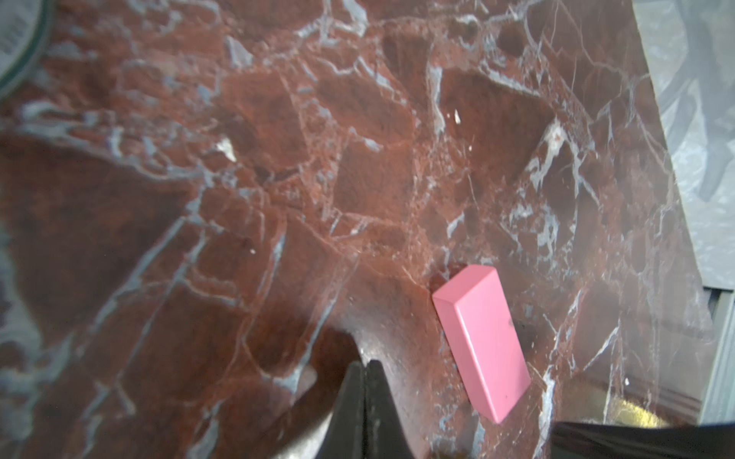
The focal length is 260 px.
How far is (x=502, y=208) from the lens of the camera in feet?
0.464

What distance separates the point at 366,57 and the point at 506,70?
91 mm

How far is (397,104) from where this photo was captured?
0.362 ft

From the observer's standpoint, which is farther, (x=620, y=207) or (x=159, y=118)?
(x=620, y=207)

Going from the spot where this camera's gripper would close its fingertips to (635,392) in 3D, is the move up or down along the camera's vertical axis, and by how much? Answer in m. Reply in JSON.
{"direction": "down", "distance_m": 0.080}

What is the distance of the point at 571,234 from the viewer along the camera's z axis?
6.84 inches

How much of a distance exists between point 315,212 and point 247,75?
0.153 ft

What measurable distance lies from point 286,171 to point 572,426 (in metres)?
0.151

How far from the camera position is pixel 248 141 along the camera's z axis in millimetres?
83

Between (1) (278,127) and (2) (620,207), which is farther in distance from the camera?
(2) (620,207)

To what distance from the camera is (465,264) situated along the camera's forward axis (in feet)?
0.419

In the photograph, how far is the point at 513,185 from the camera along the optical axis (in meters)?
0.146

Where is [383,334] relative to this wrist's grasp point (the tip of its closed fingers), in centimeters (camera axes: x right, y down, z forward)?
(0.7, -1.0, 1.0)

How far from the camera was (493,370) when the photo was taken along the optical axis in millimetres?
114

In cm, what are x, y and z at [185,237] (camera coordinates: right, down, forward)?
(-5.3, 0.2, 7.6)

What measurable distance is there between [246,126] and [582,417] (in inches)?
10.25

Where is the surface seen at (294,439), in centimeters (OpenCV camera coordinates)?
(-2.4, 6.8, 8.9)

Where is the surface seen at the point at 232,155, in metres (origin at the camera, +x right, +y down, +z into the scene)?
(-0.042, -0.022, 0.081)

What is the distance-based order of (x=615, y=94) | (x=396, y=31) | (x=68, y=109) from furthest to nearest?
(x=615, y=94), (x=396, y=31), (x=68, y=109)

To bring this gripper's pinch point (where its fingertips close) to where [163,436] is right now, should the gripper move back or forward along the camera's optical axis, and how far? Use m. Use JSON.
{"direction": "back", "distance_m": 0.023}

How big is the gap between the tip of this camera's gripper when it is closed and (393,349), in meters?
0.017

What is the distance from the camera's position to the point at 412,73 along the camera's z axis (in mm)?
114

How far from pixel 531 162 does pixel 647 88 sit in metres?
0.202

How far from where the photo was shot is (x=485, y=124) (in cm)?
13.6

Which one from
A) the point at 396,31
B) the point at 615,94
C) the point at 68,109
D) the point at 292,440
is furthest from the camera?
the point at 615,94

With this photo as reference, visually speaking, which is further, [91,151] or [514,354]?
[514,354]

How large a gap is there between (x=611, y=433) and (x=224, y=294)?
0.493 ft
